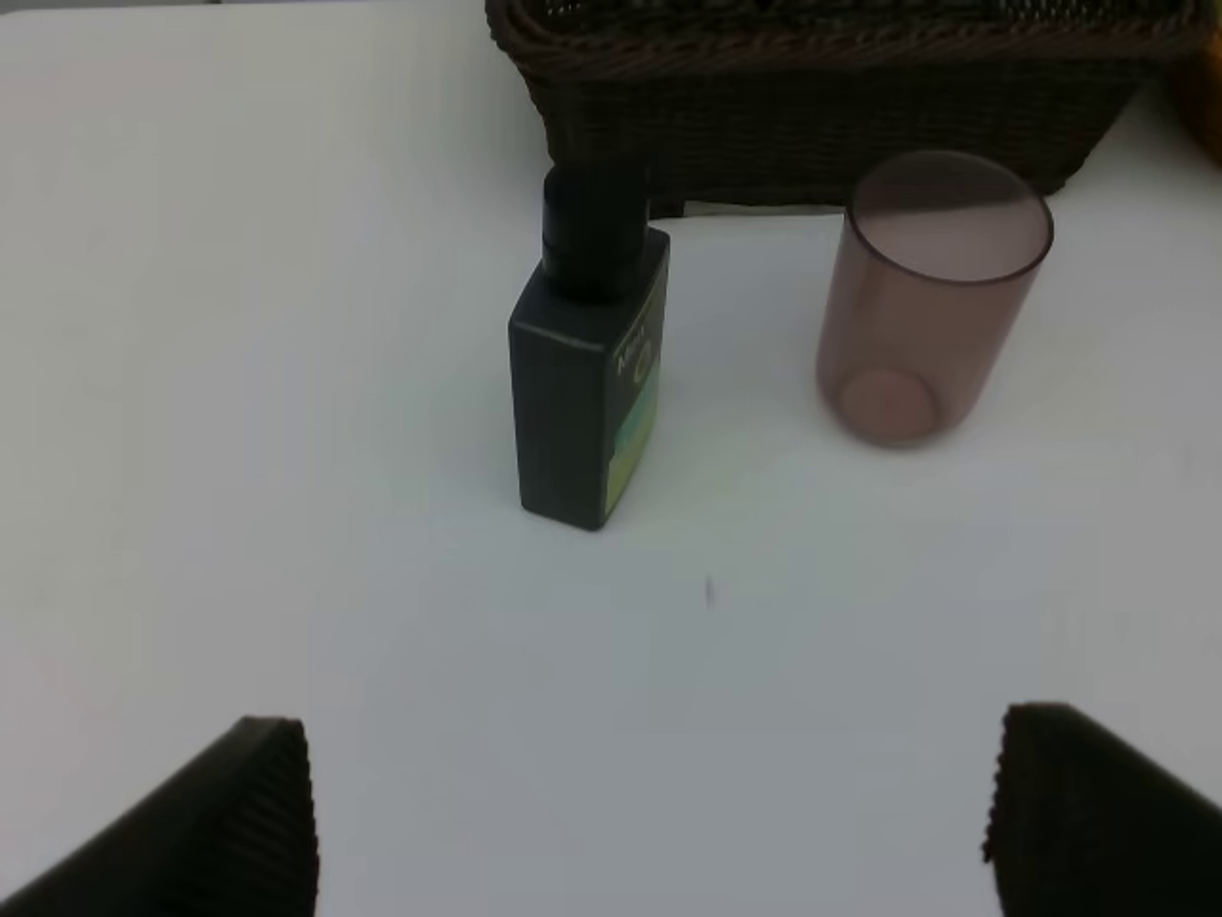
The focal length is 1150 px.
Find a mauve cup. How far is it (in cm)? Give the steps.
Pixel: (948, 234)
Edges: (851, 430), (981, 159)
Apparent span = sqrt((981 - 851)**2 + (430 - 159)**2) = 301 px
Physical span ~ 10.8 cm
Depth = focal length * physical span / apparent span = 1150 * 10.8 / 301 = 41.3 cm
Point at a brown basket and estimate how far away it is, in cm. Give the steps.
Pixel: (753, 100)
Edges: (539, 107), (1121, 107)
Apparent span = 1121 - 539 = 582 px
Physical span ~ 24.0 cm
Depth = focal length * physical span / apparent span = 1150 * 24.0 / 582 = 47.4 cm
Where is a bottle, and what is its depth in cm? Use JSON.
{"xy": [592, 306], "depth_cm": 34.7}
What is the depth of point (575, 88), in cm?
45.6
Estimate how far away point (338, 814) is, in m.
0.356
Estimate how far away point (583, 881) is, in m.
0.346
